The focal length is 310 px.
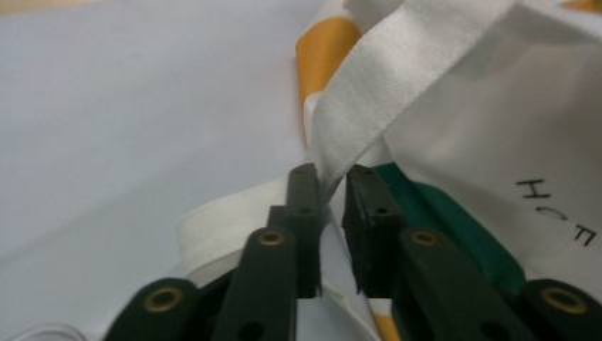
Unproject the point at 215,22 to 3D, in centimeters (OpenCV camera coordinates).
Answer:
(-7.1, -12.3, 25.3)

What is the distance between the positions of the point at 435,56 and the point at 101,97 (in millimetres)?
201

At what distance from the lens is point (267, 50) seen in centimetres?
25.3

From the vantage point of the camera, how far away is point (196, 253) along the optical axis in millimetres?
126

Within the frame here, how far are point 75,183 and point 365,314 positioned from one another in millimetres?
178

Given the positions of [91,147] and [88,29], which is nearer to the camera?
[91,147]

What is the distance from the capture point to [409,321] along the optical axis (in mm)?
66

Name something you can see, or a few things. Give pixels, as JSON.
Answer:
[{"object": "black lettering", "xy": [561, 216]}]

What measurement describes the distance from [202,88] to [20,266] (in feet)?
0.467

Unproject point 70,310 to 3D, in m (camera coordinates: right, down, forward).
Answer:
(-0.109, 0.066, 0.144)

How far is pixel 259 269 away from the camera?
6.2 centimetres

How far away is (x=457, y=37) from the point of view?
8.0 cm

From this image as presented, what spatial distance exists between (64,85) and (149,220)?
0.353 feet

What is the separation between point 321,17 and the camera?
0.227m

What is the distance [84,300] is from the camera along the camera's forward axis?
0.483ft

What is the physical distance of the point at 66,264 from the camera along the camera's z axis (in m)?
0.152

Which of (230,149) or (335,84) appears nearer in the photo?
(335,84)

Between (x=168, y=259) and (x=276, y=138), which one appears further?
(x=276, y=138)
